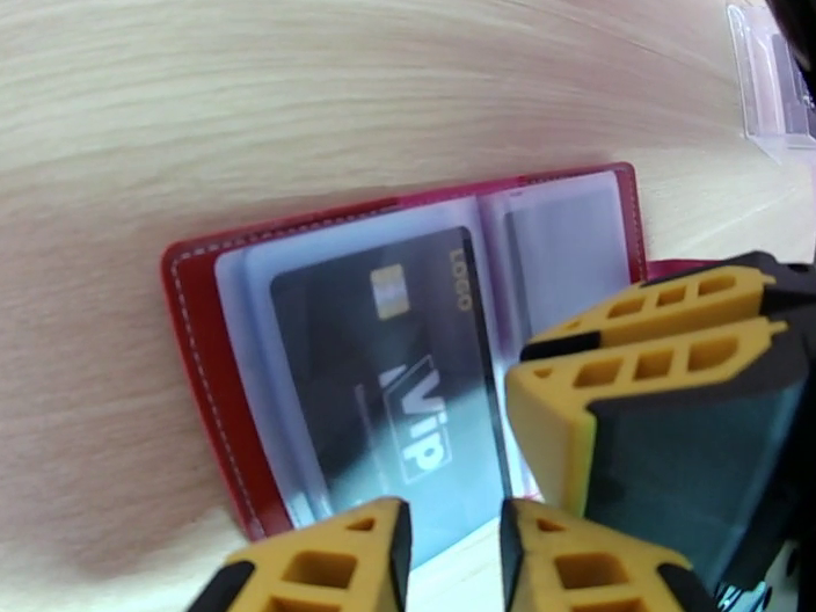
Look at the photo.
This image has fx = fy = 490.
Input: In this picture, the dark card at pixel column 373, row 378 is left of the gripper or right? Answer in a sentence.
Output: Compared with the jaws, the dark card at pixel column 373, row 378 is off to the left.
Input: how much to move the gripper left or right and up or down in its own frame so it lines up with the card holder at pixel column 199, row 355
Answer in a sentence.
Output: The sideways and vertical offset from the gripper's axis to the card holder at pixel column 199, row 355 is 5.2 cm left and 3.0 cm up.
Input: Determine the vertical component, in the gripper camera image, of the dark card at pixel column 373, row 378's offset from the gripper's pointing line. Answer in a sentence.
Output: The up/down move of the end effector in its own frame that lines it up with the dark card at pixel column 373, row 378 is 1.4 cm up.
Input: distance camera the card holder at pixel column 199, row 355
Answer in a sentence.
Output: The depth at the card holder at pixel column 199, row 355 is 8.7 cm.
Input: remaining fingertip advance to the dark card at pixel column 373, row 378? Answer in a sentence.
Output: Projected onto the approach axis, the distance from the fingertips to the dark card at pixel column 373, row 378 comes to 2.8 cm.
